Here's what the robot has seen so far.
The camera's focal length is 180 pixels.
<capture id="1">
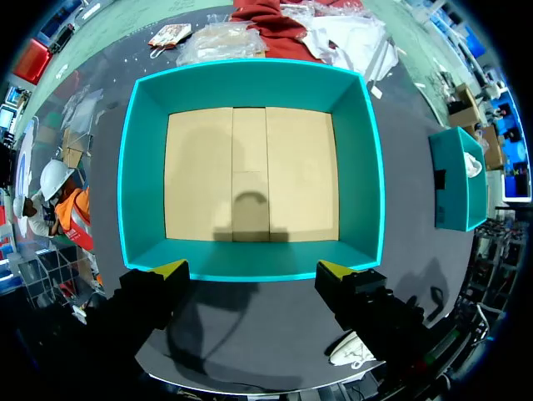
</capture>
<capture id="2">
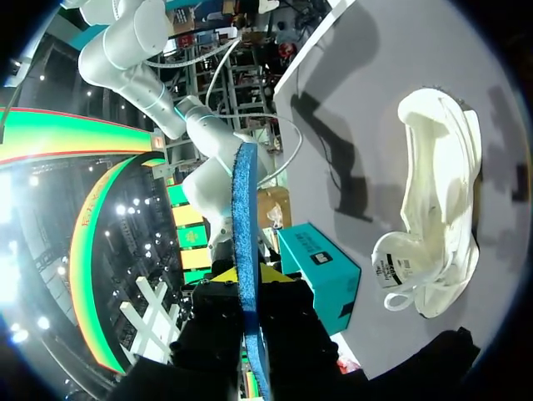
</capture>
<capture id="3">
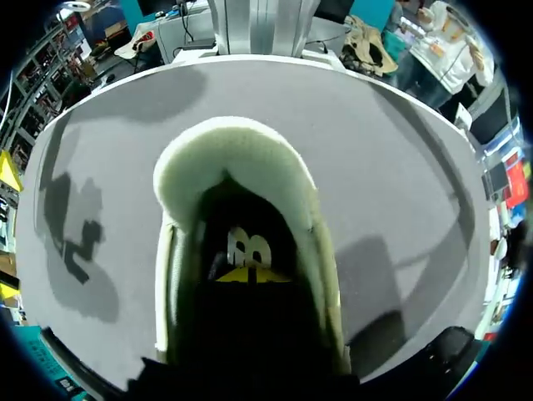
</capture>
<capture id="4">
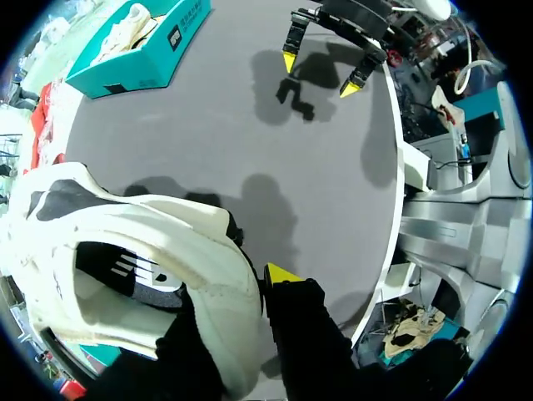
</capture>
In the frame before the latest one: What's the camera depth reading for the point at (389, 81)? 98.1cm
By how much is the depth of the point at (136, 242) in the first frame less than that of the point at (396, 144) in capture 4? 15.5cm
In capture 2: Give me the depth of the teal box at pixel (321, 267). 42.7cm
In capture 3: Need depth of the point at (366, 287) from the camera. 13.7cm
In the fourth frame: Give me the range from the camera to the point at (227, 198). 32.6cm
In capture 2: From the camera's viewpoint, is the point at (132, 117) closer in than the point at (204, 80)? no
